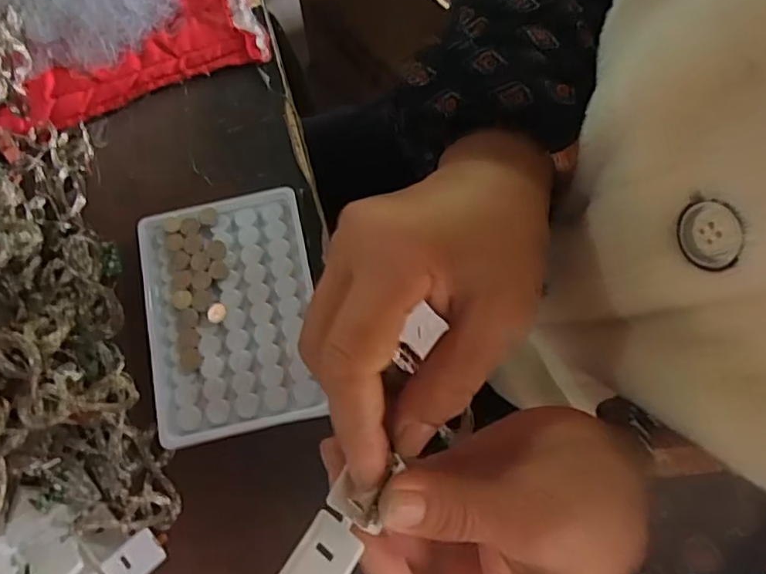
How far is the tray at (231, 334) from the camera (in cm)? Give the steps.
Edges: (217, 201), (244, 433)
Actual size ≈ 13.3 cm
Size in the image = √((244 − 217)² + (433 − 201)²) = 234 px
Focal length ≈ 580 px
Depth = focal length × actual size / size in the image = 580 × 13.3 / 234 = 33.0 cm
